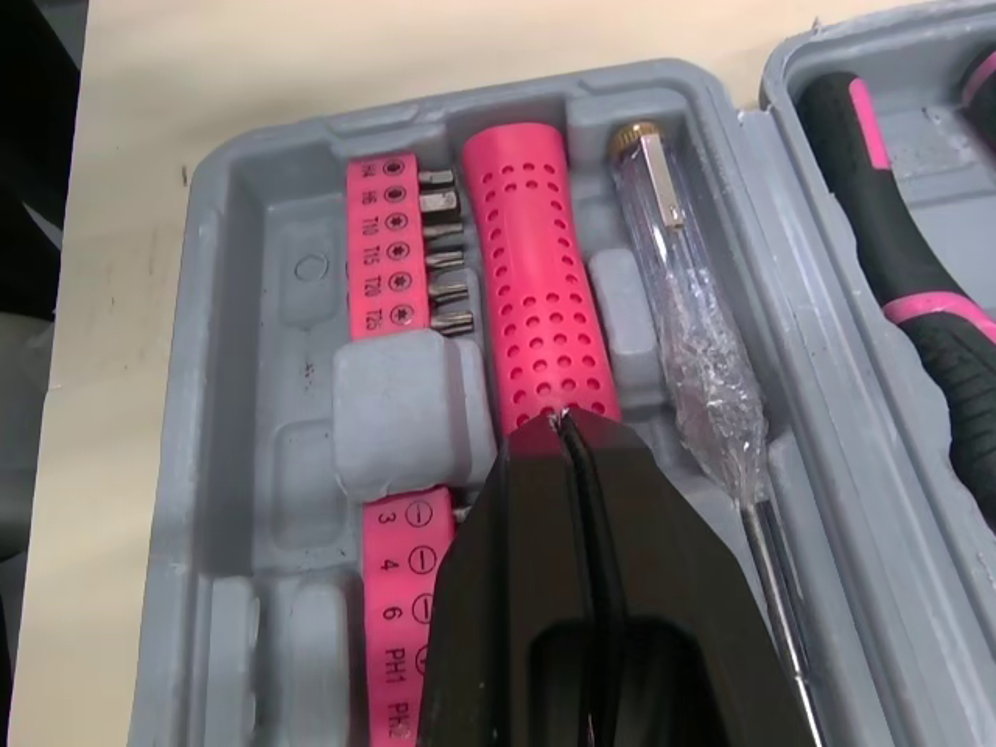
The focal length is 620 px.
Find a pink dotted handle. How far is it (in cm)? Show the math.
Pixel: (551, 361)
Opposite edges: (486, 282), (584, 268)
Apparent size = √((584 − 486)² + (282 − 268)²) = 99 px
Real size ≈ 1.9 cm
Distance = focal length × real size / apparent size = 620 × 1.9 / 99 = 11.9 cm
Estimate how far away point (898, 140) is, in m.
0.138
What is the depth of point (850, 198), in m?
0.122
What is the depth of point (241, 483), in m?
0.116
